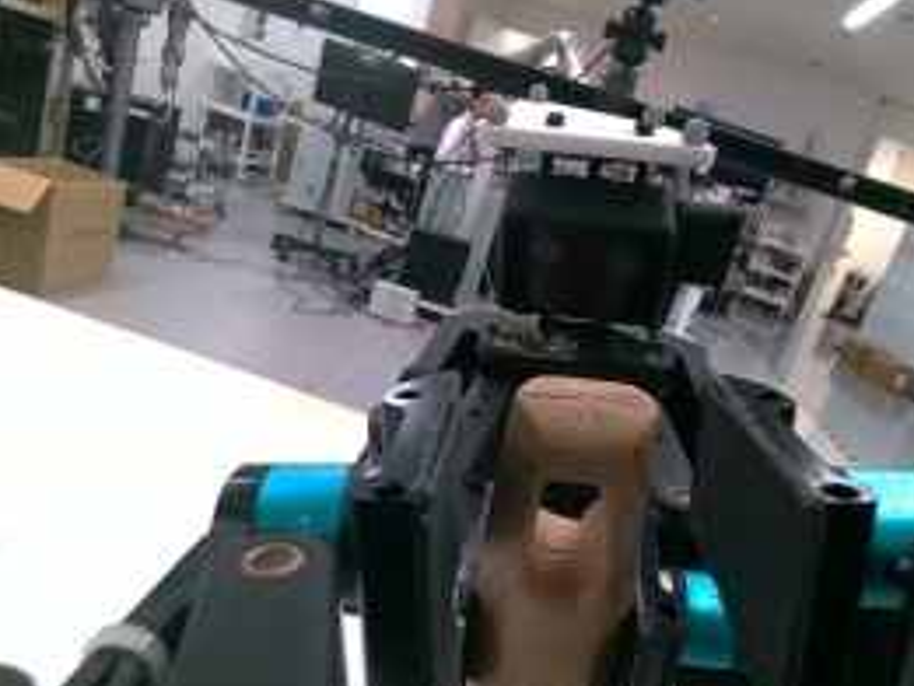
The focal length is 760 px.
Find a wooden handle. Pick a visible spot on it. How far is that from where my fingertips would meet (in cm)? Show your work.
Where the fingertips would meet: pixel (572, 452), depth ~ 11.4 cm
Wooden handle: pixel (555, 568), depth ~ 12.0 cm
Ahead = object depth - fingertip depth = 12.0 - 11.4 = 0.6 cm
Right of the fingertips ~ -0.2 cm
Down from the fingertips ~ 1.9 cm
Distance = sqrt(ahead**2 + right**2 + down**2) = sqrt(0.6**2 + (-0.2)**2 + 1.9**2) = 2.0 cm
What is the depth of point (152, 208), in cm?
352.9
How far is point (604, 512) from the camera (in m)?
0.12
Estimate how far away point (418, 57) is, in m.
1.08
